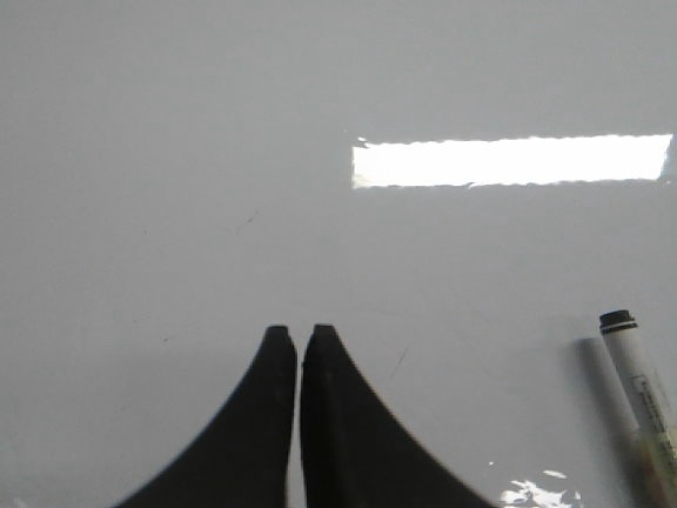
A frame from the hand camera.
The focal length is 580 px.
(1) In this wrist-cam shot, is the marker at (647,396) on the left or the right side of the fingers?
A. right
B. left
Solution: A
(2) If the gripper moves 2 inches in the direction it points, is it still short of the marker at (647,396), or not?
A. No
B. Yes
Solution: B
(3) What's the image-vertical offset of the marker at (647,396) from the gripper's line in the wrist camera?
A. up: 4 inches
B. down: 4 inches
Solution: B
